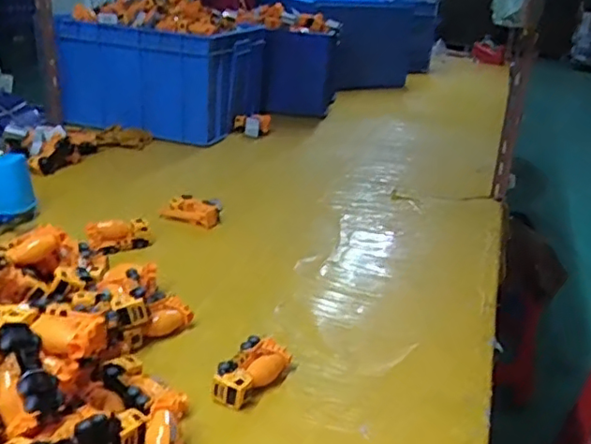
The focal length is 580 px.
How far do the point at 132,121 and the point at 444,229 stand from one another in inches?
38.20

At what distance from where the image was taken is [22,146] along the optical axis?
56.21 inches

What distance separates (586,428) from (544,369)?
14.76 inches

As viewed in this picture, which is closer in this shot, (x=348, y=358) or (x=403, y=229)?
(x=348, y=358)

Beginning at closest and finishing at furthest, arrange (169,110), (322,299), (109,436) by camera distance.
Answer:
1. (109,436)
2. (322,299)
3. (169,110)

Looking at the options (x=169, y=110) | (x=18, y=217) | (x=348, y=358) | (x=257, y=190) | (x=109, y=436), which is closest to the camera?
(x=109, y=436)

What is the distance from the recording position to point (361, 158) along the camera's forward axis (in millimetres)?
1588

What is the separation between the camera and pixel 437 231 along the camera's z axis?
1.12m

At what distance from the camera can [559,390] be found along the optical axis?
1.73 meters

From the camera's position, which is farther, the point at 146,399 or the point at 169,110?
the point at 169,110

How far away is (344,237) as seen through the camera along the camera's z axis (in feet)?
3.70

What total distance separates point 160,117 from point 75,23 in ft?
1.18

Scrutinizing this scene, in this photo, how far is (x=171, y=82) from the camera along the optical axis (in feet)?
5.17

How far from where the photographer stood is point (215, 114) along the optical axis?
164.1cm

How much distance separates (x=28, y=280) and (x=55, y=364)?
19.8 centimetres

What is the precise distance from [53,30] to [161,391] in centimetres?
132.4

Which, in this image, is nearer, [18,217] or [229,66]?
[18,217]

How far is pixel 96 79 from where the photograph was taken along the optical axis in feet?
5.38

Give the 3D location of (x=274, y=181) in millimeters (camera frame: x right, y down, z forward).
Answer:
(-49, -98, 1399)

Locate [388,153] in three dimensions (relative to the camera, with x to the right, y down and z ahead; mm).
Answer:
(268, -199, 1676)

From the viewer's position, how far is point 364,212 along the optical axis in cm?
125.6

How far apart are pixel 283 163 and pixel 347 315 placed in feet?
2.43

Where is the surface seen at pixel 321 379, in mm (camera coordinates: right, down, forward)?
(33, 199, 736)
